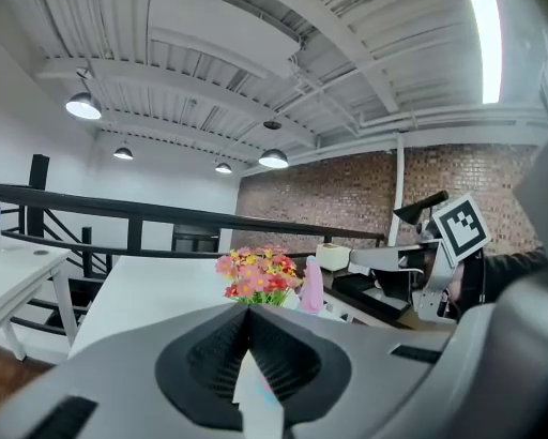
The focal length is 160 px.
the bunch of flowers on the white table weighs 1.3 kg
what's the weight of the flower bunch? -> 1.3 kg
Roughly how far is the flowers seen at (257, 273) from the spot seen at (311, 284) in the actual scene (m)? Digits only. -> 0.08
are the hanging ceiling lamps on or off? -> on
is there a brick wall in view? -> yes
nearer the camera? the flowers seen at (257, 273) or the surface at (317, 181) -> flowers seen at (257, 273)
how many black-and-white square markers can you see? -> one
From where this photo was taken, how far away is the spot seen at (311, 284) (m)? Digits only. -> 0.20
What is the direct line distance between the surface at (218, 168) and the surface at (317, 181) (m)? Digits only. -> 2.70
